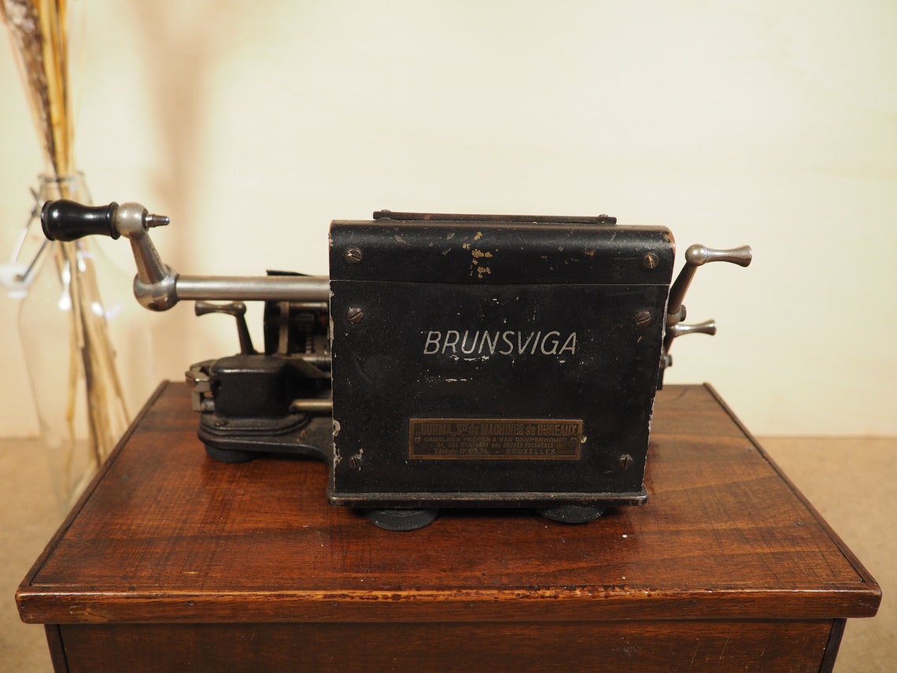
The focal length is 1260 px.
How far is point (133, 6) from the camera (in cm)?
76.8
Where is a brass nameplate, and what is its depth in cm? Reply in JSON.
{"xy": [494, 438], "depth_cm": 58.0}
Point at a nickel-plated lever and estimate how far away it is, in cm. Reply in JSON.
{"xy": [159, 273], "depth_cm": 59.6}
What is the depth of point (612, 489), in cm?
59.3
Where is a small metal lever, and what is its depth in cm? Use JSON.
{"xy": [692, 267], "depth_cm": 59.3}
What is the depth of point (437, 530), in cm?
59.6
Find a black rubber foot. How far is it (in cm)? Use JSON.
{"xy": [401, 519], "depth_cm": 59.5}
